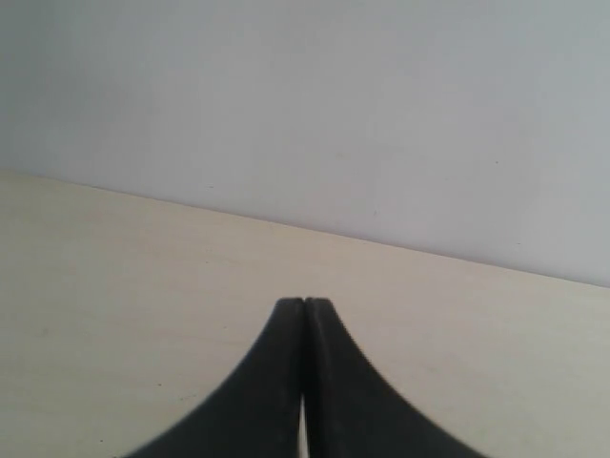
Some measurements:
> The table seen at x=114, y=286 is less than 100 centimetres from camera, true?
Yes.
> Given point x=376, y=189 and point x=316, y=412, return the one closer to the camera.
Point x=316, y=412.
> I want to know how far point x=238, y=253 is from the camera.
60.2 centimetres.
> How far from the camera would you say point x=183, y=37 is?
59.2 centimetres.
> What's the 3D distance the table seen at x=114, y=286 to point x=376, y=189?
39.3 centimetres.
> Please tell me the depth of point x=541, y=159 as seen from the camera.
70.6 centimetres.
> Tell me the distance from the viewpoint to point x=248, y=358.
8.7 centimetres.
